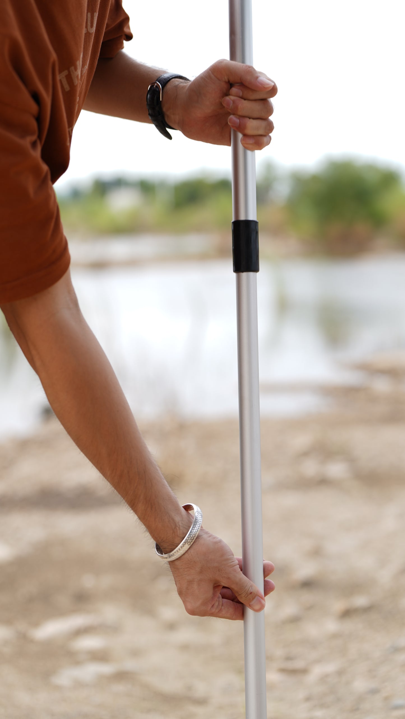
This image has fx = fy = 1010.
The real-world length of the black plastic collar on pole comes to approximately six centimetres.
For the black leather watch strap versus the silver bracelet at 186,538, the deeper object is the black leather watch strap.
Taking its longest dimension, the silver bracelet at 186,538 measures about six centimetres.
